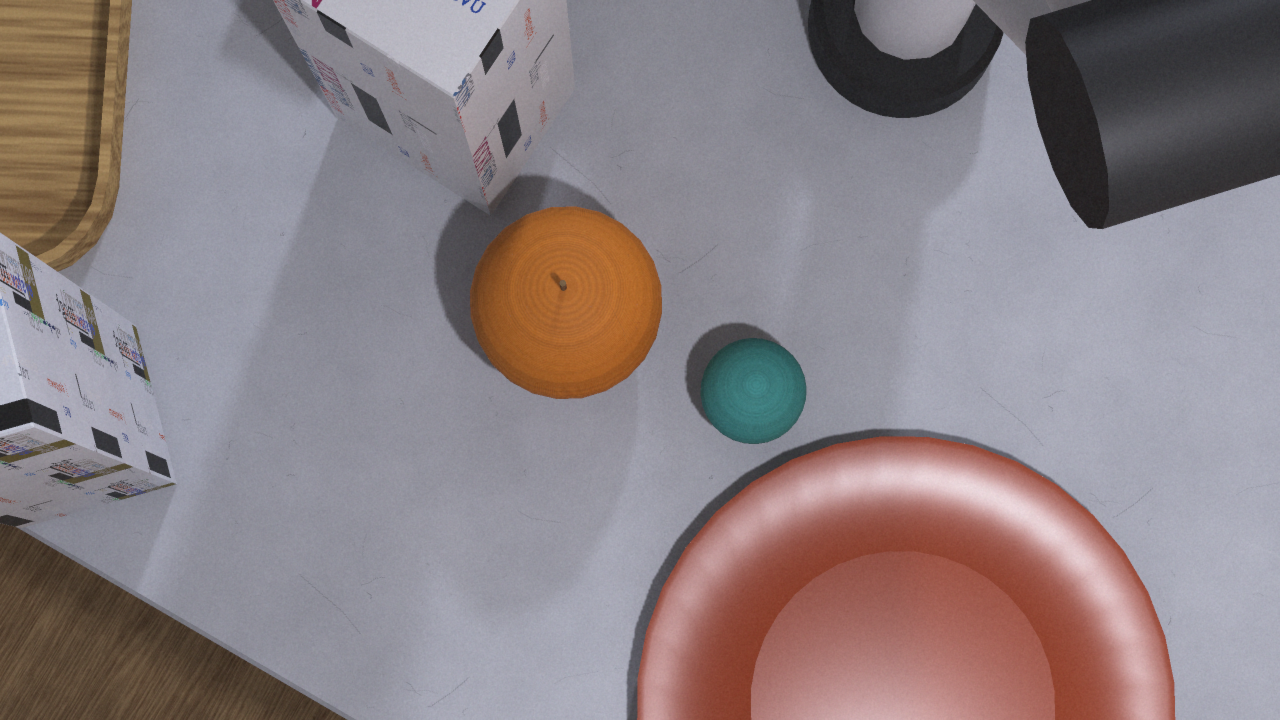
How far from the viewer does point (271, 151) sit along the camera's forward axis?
0.928 m

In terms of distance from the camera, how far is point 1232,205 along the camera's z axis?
0.926 metres

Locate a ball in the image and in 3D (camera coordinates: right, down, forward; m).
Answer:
(753,391), at (0.045, 0.012, 0.871)

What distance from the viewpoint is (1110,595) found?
890 millimetres

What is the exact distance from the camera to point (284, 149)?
928 millimetres

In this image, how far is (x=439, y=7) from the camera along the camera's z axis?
73.6 cm

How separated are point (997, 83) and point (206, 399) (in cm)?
35.6

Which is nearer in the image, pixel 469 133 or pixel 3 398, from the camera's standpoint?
pixel 3 398

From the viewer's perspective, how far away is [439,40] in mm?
734

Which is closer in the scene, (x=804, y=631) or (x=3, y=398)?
(x=3, y=398)

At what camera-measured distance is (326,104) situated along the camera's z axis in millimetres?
931

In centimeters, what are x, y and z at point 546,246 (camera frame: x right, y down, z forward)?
(-3.6, -4.4, 85.4)

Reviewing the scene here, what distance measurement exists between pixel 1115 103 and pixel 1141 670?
38.0 cm

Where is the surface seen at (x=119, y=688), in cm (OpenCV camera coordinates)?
(-35.6, 22.5, 151.2)

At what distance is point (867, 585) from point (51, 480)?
32.5 cm

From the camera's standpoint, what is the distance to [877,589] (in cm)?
89.9

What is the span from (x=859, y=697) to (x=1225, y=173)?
369mm

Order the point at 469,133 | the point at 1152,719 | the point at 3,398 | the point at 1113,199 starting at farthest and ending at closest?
the point at 1152,719 > the point at 469,133 > the point at 3,398 > the point at 1113,199
